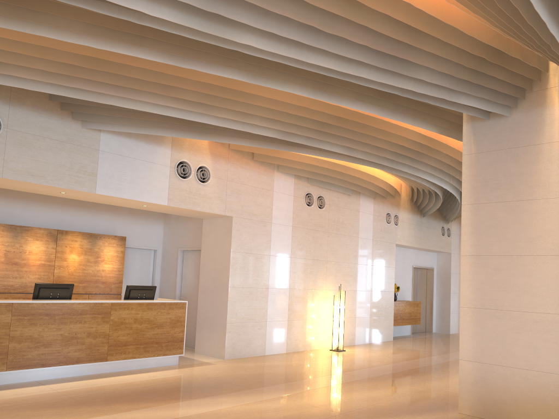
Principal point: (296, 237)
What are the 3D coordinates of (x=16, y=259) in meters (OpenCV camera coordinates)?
(-4.77, 0.37, 8.24)

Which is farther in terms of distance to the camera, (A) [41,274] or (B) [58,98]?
(A) [41,274]

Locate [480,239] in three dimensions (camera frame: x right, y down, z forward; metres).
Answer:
(2.19, 0.03, 5.77)

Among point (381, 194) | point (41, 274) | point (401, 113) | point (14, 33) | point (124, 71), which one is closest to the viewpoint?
point (14, 33)

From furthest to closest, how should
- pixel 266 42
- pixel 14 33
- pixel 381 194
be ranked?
1. pixel 381 194
2. pixel 14 33
3. pixel 266 42

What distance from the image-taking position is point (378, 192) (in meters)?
12.1

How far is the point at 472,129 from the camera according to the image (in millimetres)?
5967

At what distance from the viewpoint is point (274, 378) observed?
7233 mm

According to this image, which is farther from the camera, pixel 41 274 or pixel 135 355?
pixel 41 274

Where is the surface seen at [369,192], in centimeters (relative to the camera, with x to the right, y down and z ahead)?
(184, -113, 1210)

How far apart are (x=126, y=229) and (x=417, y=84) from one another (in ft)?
23.5

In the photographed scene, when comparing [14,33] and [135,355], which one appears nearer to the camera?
[14,33]

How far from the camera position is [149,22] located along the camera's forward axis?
3.97m

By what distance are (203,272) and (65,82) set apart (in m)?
4.61

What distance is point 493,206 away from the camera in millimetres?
5707

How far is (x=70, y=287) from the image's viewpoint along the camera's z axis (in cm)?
706

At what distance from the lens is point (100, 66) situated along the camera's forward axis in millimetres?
5491

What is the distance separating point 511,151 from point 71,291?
6.24 metres

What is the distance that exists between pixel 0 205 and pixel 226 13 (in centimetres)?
653

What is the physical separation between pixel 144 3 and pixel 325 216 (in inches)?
296

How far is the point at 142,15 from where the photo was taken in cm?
395

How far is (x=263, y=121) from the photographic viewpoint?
6699 millimetres

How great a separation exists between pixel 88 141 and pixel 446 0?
202 inches
